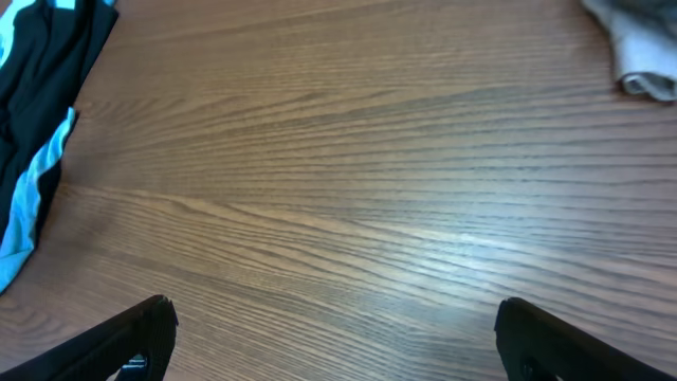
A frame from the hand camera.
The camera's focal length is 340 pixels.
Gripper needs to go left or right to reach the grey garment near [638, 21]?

right

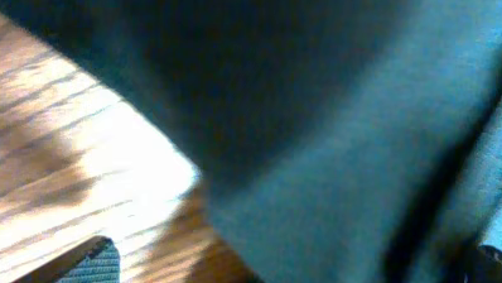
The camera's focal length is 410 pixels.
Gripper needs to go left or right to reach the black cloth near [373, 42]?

right

